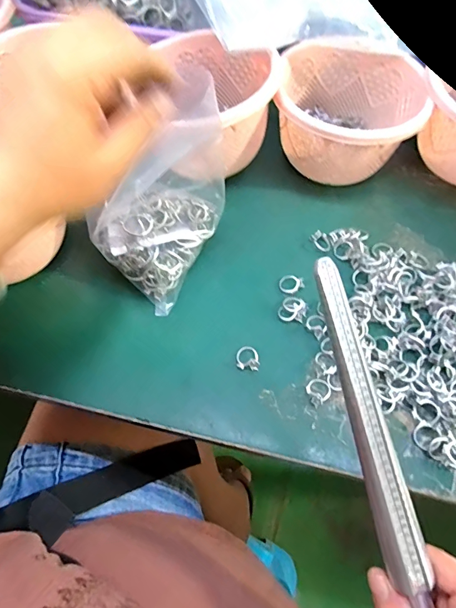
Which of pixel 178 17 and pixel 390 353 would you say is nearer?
pixel 390 353

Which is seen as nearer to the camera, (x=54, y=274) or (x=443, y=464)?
(x=443, y=464)

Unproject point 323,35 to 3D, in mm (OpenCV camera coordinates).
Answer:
(89, -249, 370)

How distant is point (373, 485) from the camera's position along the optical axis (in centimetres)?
21.1

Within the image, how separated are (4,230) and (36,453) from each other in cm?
29.9

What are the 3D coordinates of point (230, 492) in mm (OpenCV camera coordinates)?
(4, 306, 645)

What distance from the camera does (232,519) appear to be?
2.087 ft

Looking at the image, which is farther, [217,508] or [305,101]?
[217,508]

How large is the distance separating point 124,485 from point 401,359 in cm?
29.0

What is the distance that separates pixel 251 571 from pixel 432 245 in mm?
342

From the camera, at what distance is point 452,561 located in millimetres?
217

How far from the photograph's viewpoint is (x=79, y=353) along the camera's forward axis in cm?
34.9

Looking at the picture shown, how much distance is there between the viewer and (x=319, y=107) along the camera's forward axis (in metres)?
0.45

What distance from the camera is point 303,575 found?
859mm

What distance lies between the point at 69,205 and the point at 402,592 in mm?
271

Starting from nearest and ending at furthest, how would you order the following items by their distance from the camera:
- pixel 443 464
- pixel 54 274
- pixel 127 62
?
pixel 127 62 → pixel 443 464 → pixel 54 274

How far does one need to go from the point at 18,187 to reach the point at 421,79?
0.38 meters

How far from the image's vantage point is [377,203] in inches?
16.50

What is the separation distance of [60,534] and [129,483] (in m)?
0.13

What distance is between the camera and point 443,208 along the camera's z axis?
416mm

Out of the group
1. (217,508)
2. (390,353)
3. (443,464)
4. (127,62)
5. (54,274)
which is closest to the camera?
(127,62)

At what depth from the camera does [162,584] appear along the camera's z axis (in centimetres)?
26.1

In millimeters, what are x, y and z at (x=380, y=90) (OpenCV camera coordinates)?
(163, -228, 426)
